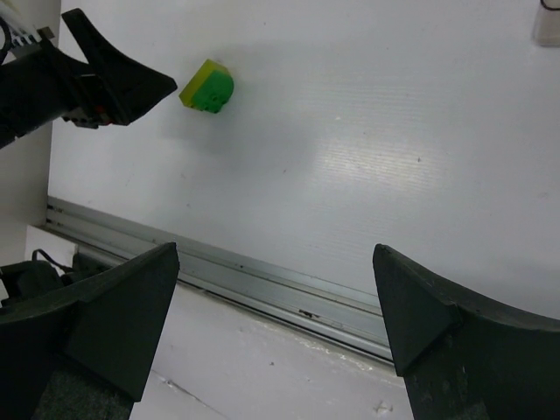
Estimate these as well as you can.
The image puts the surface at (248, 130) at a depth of 0.416 m.
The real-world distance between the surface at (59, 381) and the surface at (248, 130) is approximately 0.367 m.
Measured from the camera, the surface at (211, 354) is 0.449 m away.
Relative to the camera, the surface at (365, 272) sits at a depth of 0.342 m.
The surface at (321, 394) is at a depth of 0.365 m.
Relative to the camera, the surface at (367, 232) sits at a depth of 0.340 m.
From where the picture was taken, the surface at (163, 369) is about 0.504 m away.
